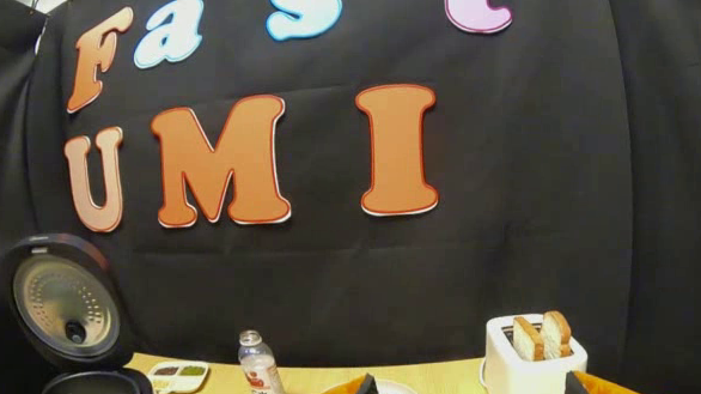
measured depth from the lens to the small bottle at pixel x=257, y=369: 59 centimetres
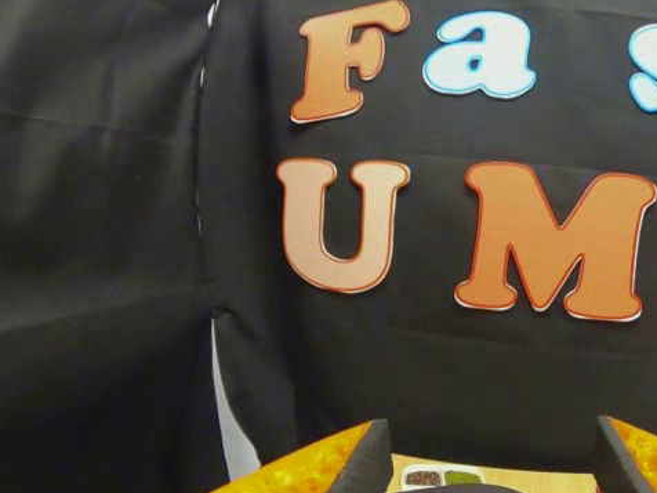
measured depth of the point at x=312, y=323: 101 centimetres
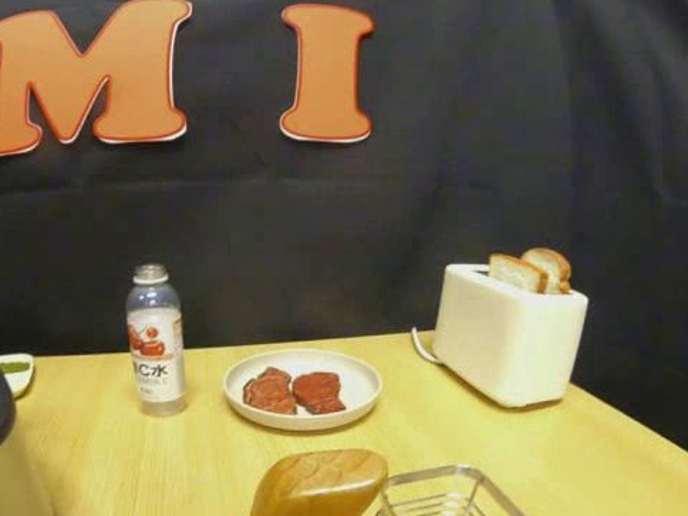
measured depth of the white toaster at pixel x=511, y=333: 53 centimetres
